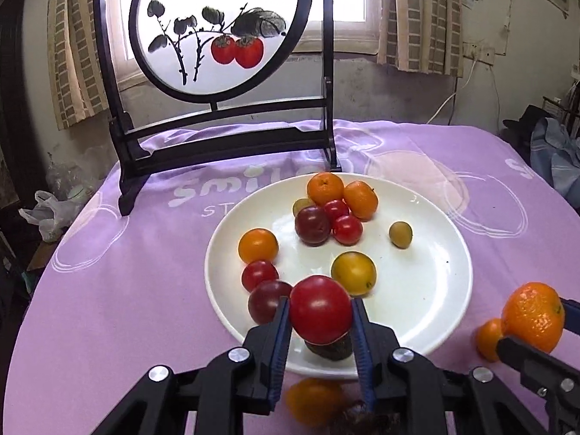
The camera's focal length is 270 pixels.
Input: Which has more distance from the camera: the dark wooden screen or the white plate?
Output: I'd go with the dark wooden screen.
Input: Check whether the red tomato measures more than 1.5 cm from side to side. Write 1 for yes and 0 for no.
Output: 1
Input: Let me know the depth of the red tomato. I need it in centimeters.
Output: I'd say 10.4 cm.
